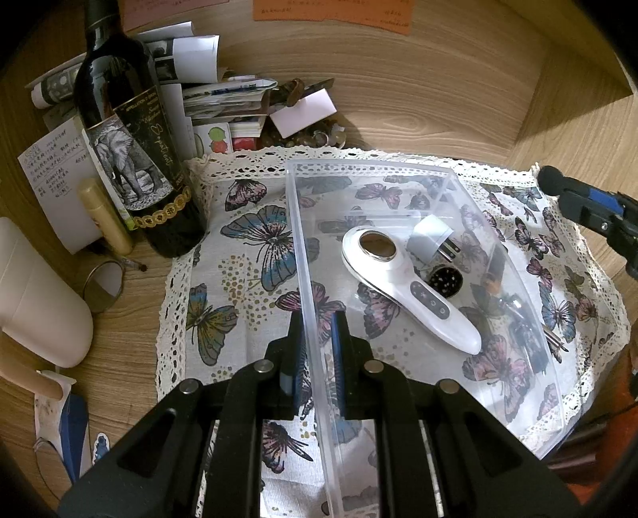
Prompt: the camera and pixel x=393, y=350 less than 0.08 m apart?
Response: no

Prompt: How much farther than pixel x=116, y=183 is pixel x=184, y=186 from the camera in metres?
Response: 0.051 m

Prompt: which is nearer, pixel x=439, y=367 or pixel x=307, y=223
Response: pixel x=439, y=367

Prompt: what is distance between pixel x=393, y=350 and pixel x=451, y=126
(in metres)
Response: 0.393 m

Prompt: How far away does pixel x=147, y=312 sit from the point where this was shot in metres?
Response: 0.185 m

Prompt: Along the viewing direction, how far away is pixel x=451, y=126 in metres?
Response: 0.343 m

